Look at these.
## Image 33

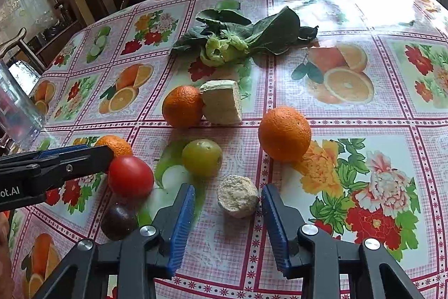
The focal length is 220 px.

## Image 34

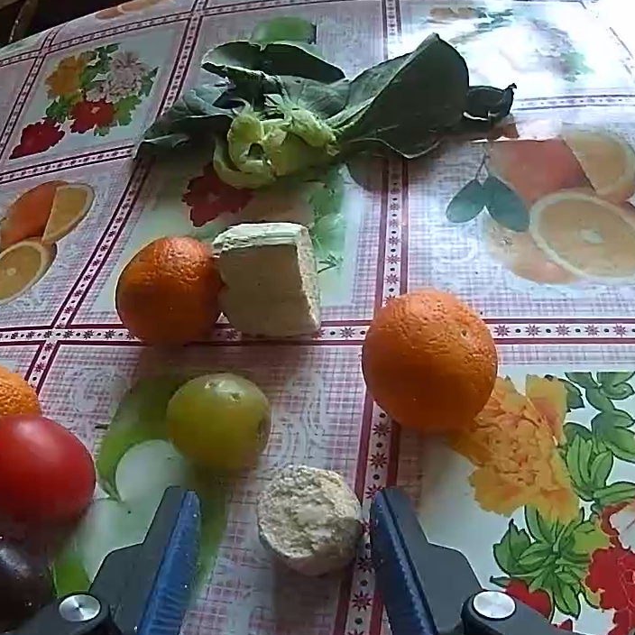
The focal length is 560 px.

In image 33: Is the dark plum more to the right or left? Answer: left
